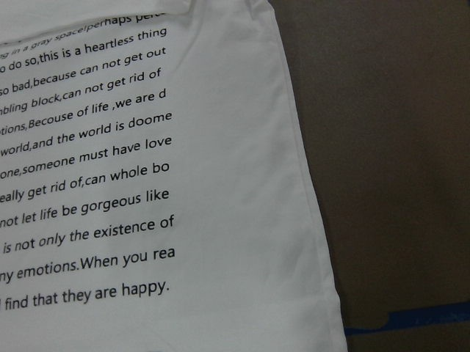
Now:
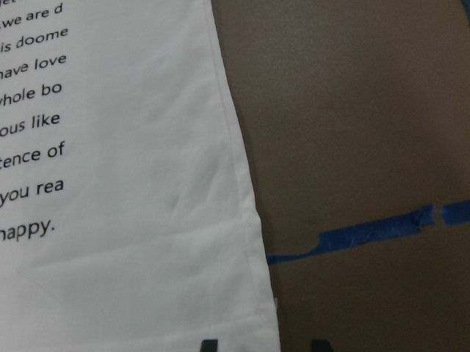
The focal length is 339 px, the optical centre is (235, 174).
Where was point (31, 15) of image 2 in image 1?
[139, 97]
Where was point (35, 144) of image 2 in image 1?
[150, 215]
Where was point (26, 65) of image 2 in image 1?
[138, 144]
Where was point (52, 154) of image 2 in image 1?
[164, 225]
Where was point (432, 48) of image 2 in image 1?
out of view
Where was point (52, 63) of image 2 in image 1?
[160, 144]
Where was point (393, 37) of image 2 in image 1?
[455, 141]
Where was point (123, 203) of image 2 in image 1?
[225, 273]
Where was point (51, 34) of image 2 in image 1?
[158, 117]
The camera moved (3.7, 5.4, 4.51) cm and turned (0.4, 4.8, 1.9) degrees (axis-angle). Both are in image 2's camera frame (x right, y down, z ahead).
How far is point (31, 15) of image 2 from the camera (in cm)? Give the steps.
Same point in image 1: (139, 97)
Lens distortion: small
With the camera's turn undone = (139, 97) rotated by (-0.4, -4.8, -1.9) degrees = (105, 101)
Parallax in y = 101 - 15 = 86 px
Pixels from centre = 101 - 174 = -73 px
Depth = (focal length * move down - pixels from centre * move ahead) / parallax = (339 * 5.4 - (-73) * 4.51) / 86 = (1830.6 - (-329.23)) / 86 = 2159.83 / 86 = 25.1 cm
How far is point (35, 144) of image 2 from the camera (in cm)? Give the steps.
Same point in image 1: (150, 215)
Lens distortion: small
With the camera's turn undone = (150, 215) rotated by (-0.4, -4.8, -1.9) degrees = (121, 222)
Parallax in x = 121 - 35 = 86 px
Pixels from centre = 121 - 235 = -114 px
Depth = (focal length * move right - pixels from centre * move ahead) / parallax = (339 * 3.7 - (-114) * 4.51) / 86 = (1254.3 - (-514.14)) / 86 = 1768.44 / 86 = 20.6 cm
